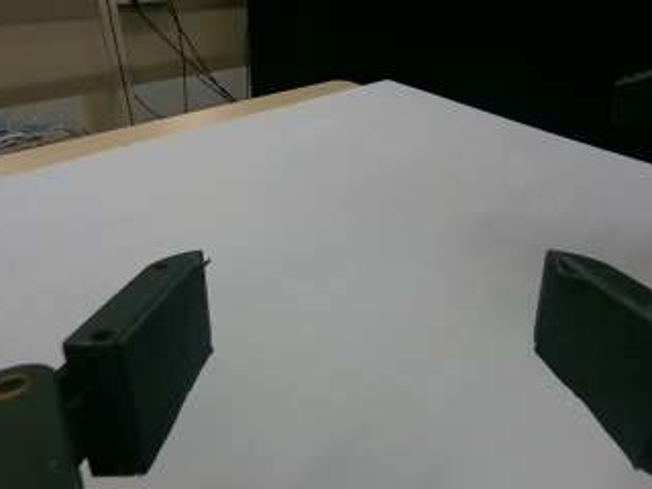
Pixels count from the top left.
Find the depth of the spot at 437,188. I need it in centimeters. The spot at 437,188 sits about 40.3 cm away.
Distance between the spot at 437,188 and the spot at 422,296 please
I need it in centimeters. About 15.0 cm, straight-line.
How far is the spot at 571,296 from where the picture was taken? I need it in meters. It's about 0.085 m away.
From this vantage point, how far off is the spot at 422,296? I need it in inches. Approximately 11.2 in.
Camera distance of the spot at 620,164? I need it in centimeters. 46.6 cm, roughly.
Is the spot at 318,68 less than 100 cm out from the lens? No.
